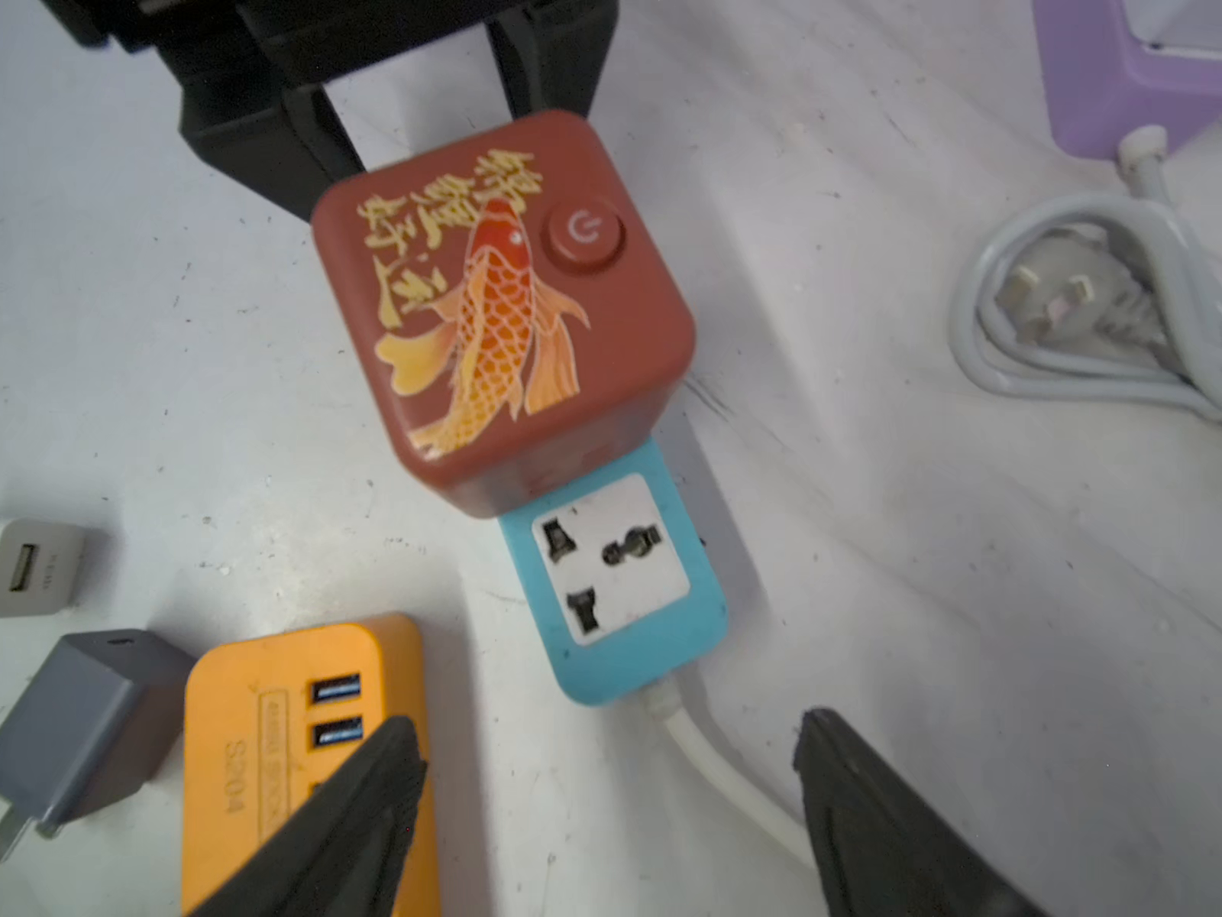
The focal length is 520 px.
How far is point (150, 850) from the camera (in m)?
0.148
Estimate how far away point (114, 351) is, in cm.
18.0
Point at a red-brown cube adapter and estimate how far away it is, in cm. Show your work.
Pixel: (519, 319)
Opposite edges: (364, 369), (659, 255)
Span in pixels = sqrt((659 - 364)^2 + (369 - 255)^2) = 316 px
Physical span ≈ 5.4 cm
Depth = focal length * physical span / span in pixels = 520 * 5.4 / 316 = 8.9 cm
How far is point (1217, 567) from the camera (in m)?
0.174
